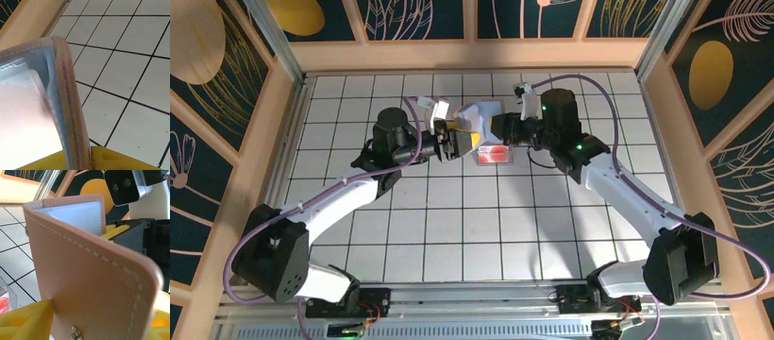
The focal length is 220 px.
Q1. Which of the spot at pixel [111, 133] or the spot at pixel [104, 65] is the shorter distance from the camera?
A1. The spot at pixel [111, 133] is nearer the lens.

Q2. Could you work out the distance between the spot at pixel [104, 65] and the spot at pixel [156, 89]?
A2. Around 145 mm.

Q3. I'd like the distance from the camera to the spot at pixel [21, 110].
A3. About 110 mm from the camera.

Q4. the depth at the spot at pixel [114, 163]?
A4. 74 mm, roughly.

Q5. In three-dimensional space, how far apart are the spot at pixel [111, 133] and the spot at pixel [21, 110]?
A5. approx 305 mm

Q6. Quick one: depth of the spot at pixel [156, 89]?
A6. Depth: 383 mm.

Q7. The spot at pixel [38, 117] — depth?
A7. Somewhere near 112 mm.

